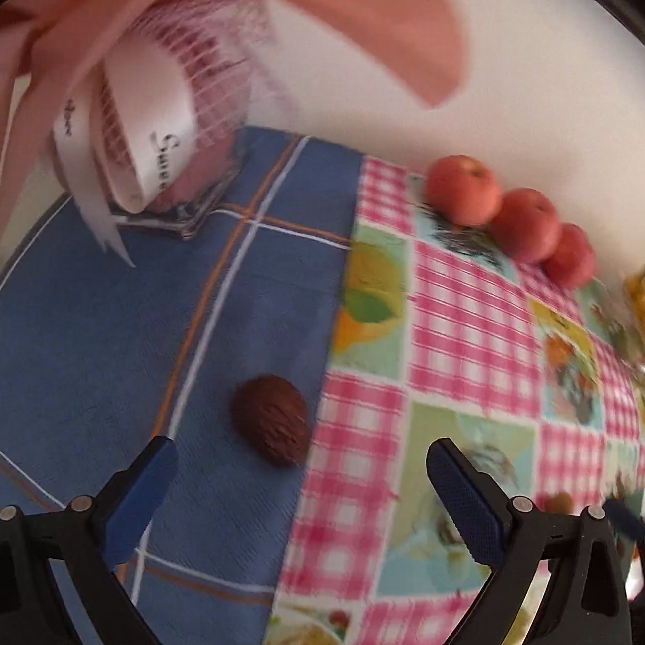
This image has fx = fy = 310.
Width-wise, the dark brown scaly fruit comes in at four centimetres.
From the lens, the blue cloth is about fifteen centimetres away.
